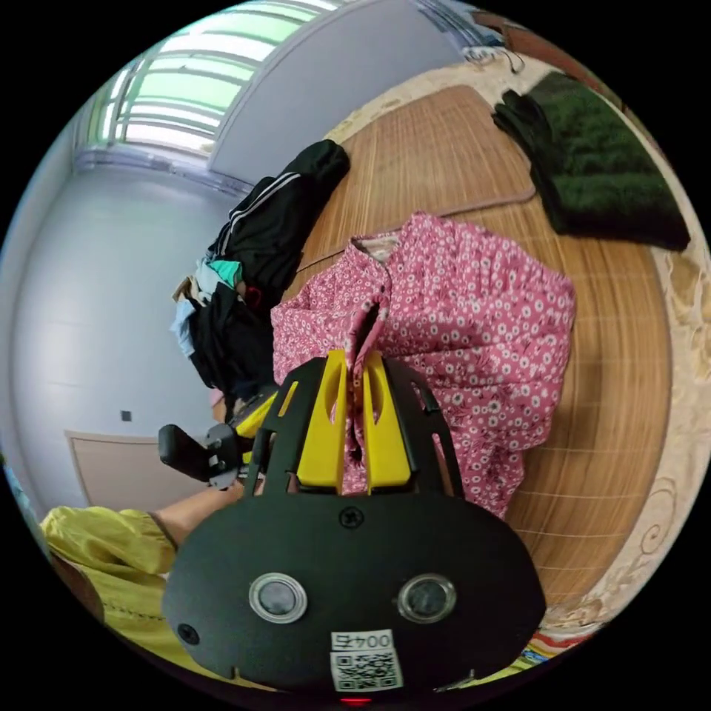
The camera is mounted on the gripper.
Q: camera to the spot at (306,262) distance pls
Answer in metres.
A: Approximately 0.72 metres.
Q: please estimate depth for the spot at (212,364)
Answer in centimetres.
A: Approximately 85 centimetres.
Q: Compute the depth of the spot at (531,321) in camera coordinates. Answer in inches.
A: Approximately 8 inches.
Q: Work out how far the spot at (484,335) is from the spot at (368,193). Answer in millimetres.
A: Approximately 585 millimetres.
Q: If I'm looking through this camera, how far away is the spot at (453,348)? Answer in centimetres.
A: Approximately 29 centimetres.
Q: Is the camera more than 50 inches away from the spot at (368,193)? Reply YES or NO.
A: NO.
